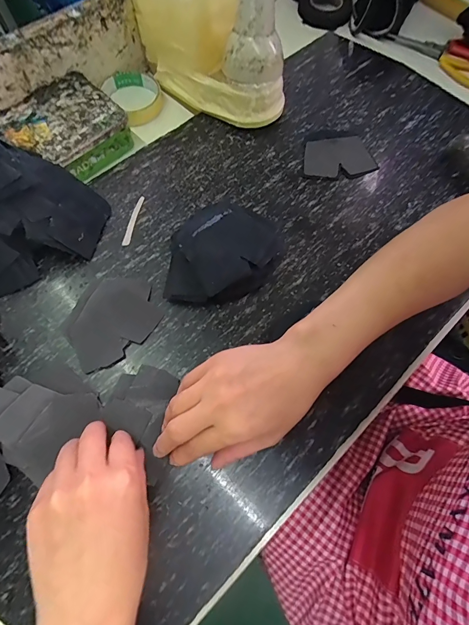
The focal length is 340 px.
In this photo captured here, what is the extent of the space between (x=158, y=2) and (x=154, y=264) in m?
0.29

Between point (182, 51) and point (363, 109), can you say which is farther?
point (363, 109)

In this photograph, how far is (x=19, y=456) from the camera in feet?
0.96

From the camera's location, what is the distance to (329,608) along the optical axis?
0.38 m

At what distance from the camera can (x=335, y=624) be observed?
0.38 meters

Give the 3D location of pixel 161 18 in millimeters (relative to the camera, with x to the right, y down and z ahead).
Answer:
(-84, -337, 394)

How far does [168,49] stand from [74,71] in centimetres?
12.1

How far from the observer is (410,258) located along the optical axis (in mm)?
281

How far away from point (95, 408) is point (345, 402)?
230mm

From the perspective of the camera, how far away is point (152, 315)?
0.34m

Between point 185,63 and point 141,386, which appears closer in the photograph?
point 141,386

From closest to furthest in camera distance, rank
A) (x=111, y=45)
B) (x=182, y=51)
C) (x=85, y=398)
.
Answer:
(x=85, y=398) → (x=182, y=51) → (x=111, y=45)

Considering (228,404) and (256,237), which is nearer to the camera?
(228,404)

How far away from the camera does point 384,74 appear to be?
19.05 inches

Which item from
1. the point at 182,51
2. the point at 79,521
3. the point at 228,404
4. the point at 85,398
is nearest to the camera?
the point at 79,521

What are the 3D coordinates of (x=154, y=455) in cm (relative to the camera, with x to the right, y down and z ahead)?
(-6.9, 12.3, 29.5)

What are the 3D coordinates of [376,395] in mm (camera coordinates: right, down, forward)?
(136, 79, 327)

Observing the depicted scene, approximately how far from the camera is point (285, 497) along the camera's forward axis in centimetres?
29.4

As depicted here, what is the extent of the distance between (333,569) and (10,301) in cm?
44.7

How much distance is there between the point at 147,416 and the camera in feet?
1.01

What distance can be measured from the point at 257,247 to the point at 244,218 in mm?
36

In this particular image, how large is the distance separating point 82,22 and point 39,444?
1.520 ft

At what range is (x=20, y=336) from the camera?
33.6 centimetres
